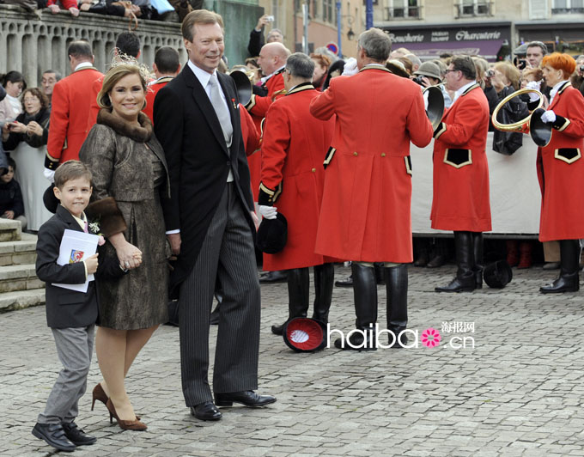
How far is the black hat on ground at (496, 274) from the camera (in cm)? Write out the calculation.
Edge pixels: (483, 274), (512, 274)
Actual span ≈ 28.0 cm
Span in pixels = 512 - 483 = 29 px
Focal length ≈ 1140 px
Depth = focal length * actual span / span in pixels = 1140 * 28.0 / 29 = 1100.7 cm
